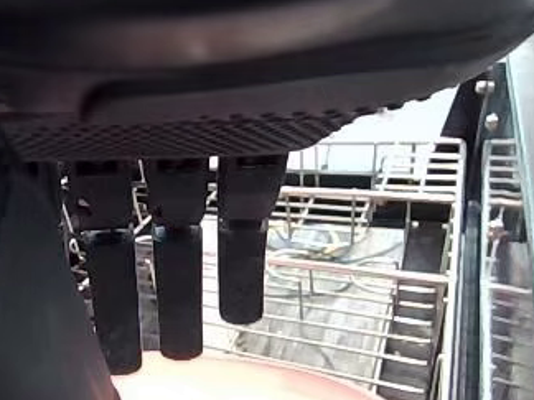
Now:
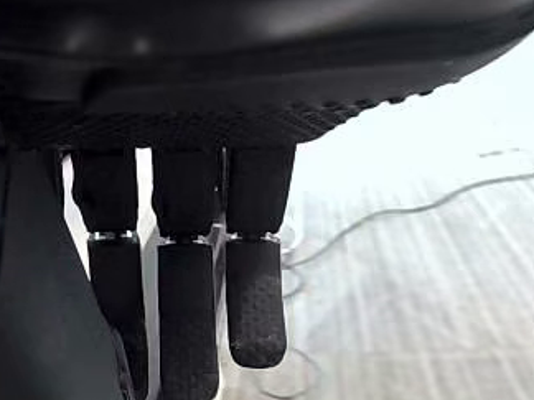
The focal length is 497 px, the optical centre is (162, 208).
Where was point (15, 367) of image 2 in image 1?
on the gripper
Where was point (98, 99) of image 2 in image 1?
on the gripper
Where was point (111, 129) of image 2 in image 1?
on the gripper
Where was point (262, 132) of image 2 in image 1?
on the gripper
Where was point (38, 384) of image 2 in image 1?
on the gripper
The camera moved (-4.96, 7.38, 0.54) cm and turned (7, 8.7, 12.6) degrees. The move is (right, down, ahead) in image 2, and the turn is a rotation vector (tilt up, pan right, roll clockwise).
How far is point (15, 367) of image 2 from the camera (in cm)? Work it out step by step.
Same point in image 1: it moves with the camera, so can't triangulate
Depth by eye ≈ 5.5 cm
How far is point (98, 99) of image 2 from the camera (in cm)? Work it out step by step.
Same point in image 1: it moves with the camera, so can't triangulate
Depth by eye ≈ 5.9 cm
